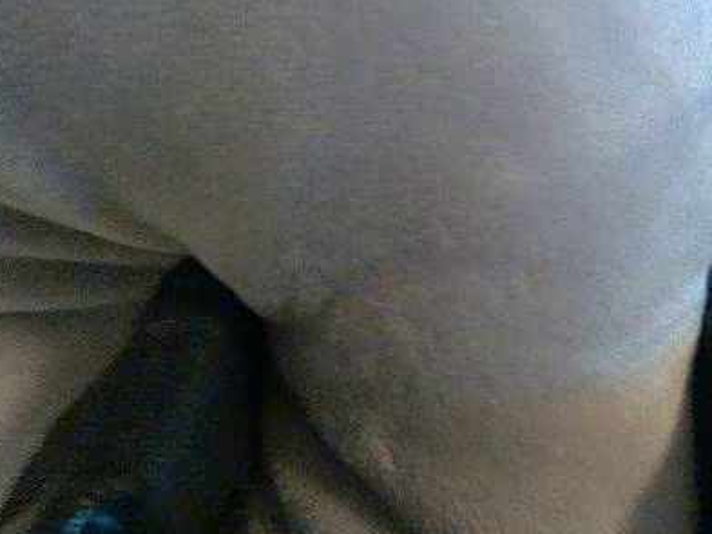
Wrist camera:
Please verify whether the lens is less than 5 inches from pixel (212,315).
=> yes
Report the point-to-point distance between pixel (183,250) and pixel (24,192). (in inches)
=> roughly 0.6 inches
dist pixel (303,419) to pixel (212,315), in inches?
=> roughly 0.6 inches
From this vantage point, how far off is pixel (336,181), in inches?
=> roughly 2.4 inches
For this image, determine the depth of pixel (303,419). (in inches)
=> roughly 3.1 inches
